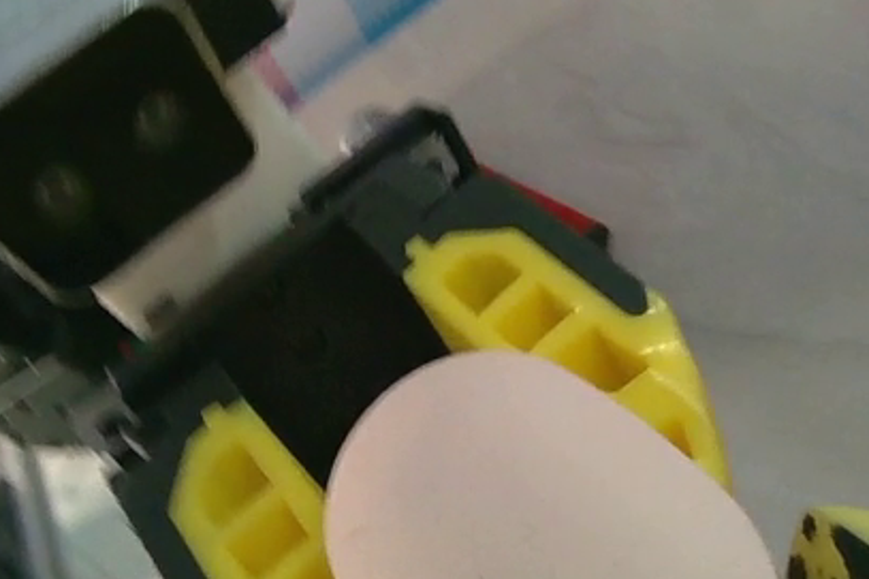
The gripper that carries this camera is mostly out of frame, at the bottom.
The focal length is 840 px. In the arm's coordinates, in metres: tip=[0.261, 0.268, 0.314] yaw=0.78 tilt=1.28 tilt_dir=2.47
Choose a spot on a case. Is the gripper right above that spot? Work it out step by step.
Case: pixel (556, 569)
Going straight down, the gripper lands at: (385, 566)
Offset right in the picture: about 0.019 m
Offset up in the picture: about -0.003 m
Picture right, in the arm's axes = (cos(yaw), sin(yaw)) = (cos(0.78), sin(0.78)) = (0.711, 0.703)
Picture up, in the arm's axes = (-sin(yaw), cos(yaw)) = (-0.703, 0.711)
Move = offset right * picture right + offset up * picture up = 0.019 * (0.711, 0.703) + (-0.003) * (-0.703, 0.711) = (0.016, 0.011) m
Target = tip + move = (0.261, 0.268) + (0.016, 0.011) = (0.277, 0.279) m
Distance to move = sqrt(0.016^2 + 0.011^2) = 0.019 m
Lined up (within 0.02 m)? 0.019 < 0.02, so yes
